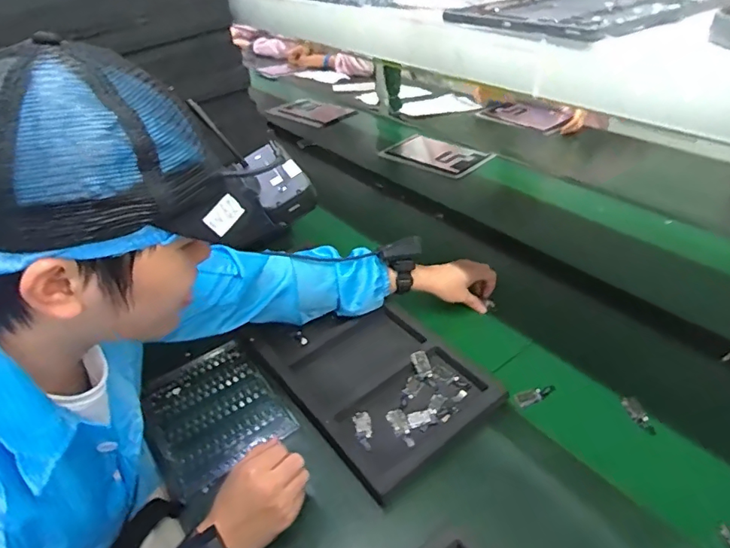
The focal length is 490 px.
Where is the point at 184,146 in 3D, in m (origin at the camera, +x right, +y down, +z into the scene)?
(-0.135, -0.095, 0.364)

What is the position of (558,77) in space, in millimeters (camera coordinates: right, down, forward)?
(633, -641, 1597)

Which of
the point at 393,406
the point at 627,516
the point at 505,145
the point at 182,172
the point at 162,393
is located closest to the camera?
the point at 182,172

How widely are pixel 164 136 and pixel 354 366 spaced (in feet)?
1.464

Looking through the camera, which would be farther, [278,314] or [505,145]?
[505,145]

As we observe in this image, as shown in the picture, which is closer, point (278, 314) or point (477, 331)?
point (278, 314)

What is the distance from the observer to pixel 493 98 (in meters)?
1.692

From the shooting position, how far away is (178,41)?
0.787m

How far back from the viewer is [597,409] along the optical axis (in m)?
0.671

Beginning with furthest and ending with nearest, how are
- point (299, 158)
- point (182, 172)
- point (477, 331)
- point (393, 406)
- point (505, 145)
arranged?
point (505, 145) > point (299, 158) > point (477, 331) > point (393, 406) > point (182, 172)

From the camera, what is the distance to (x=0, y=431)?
1.218ft

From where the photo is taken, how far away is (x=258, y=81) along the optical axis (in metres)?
2.003

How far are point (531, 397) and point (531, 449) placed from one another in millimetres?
81

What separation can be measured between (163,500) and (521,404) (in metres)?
0.531

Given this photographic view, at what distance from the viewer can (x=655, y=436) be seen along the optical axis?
0.617 meters

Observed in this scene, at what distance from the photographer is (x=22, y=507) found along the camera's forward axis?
0.388 meters

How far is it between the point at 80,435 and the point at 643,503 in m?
0.598

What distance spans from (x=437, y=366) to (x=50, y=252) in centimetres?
52.1

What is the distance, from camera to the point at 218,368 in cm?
77.2

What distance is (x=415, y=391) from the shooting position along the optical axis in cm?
67.9

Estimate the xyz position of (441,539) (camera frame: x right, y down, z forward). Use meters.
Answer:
(0.079, 0.274, 0.505)

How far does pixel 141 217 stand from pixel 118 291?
69mm
